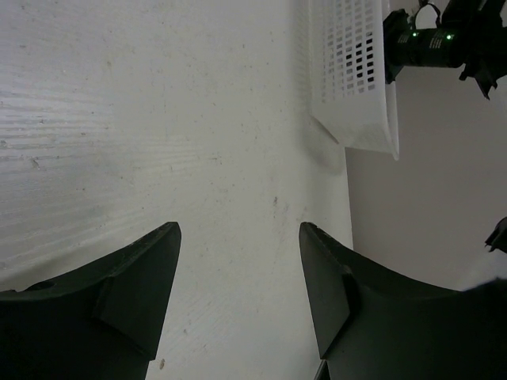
1. Moving forward 200 mm along where it's aimed, does the hand stay short of the white lattice basket at (x=352, y=99)?
yep
2. In order to align with the white lattice basket at (x=352, y=99), should the arm translate left or right?
right
